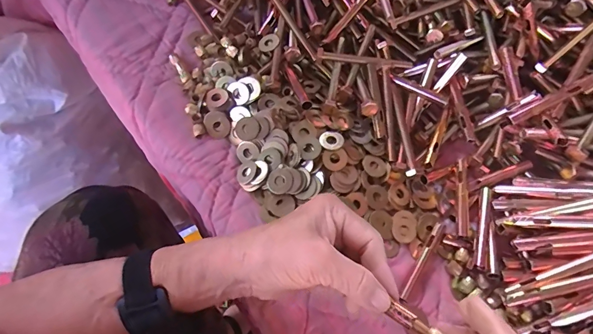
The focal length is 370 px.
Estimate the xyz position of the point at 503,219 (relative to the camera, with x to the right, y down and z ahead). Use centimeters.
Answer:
(20.4, 5.2, 36.7)

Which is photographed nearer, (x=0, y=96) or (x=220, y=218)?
(x=220, y=218)

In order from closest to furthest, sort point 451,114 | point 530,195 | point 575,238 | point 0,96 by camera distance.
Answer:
point 575,238
point 530,195
point 451,114
point 0,96

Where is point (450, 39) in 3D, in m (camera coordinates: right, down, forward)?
(0.169, -0.140, 0.411)

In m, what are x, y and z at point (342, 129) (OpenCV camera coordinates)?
(0.048, -0.039, 0.390)

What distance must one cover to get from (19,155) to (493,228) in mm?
647

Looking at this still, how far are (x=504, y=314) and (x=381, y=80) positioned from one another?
25.6cm

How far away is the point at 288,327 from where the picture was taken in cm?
32.9

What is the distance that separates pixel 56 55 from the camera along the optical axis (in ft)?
1.770

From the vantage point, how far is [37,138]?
0.571 metres

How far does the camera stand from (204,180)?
366mm

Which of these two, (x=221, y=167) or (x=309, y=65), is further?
(x=309, y=65)

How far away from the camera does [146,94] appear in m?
0.399

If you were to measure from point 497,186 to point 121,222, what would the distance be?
37.0 cm

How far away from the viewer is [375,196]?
0.375 meters

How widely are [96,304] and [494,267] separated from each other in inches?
13.18

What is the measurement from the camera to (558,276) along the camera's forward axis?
0.322 metres

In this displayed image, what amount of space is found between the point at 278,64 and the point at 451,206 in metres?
0.240

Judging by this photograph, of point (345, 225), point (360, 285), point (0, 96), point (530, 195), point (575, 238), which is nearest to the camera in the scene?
point (360, 285)

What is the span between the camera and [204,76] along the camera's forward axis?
15.92 inches

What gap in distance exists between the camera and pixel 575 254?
1.082ft

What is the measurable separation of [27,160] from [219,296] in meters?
0.475

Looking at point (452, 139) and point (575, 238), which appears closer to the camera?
point (575, 238)
